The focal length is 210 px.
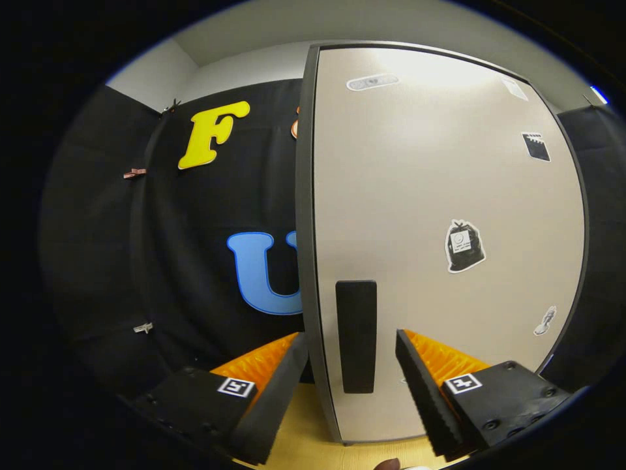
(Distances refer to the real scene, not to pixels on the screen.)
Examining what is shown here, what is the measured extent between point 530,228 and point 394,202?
15.5 centimetres

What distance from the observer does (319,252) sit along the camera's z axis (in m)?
0.175

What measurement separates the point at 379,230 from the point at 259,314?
56.9cm

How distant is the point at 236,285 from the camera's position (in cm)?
61.1

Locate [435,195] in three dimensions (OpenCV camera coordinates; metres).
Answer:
(0.101, -0.039, 0.155)

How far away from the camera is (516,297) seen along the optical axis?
135mm

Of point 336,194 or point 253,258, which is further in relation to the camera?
point 253,258

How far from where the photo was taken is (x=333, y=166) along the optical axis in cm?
17.2

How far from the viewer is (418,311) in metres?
0.159

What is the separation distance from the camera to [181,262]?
0.606 metres

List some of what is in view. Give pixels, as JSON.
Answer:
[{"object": "black handle", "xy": [355, 336]}]

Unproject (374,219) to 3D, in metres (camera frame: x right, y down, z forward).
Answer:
(0.049, -0.014, 0.166)

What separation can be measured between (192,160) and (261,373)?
78.7 cm

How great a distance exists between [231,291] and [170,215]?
0.364m

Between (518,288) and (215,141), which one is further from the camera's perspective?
(215,141)

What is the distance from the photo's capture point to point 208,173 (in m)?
0.631

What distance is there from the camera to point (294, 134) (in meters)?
0.617
